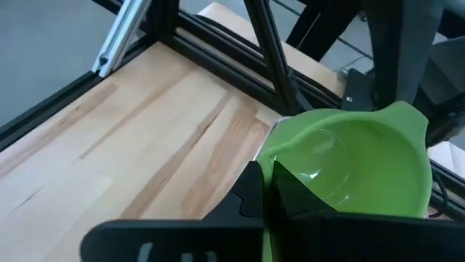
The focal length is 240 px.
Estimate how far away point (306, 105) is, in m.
0.34
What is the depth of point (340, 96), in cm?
42.2
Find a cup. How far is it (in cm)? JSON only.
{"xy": [349, 164], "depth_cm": 12.7}
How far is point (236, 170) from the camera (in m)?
0.29
